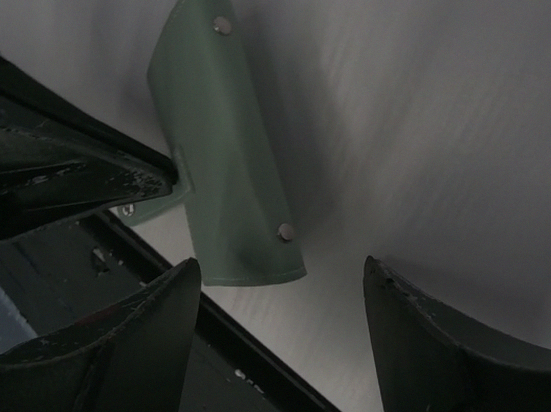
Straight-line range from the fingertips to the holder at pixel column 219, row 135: 5.2 centimetres.
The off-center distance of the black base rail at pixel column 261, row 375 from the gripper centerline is 1.1 centimetres to the left.
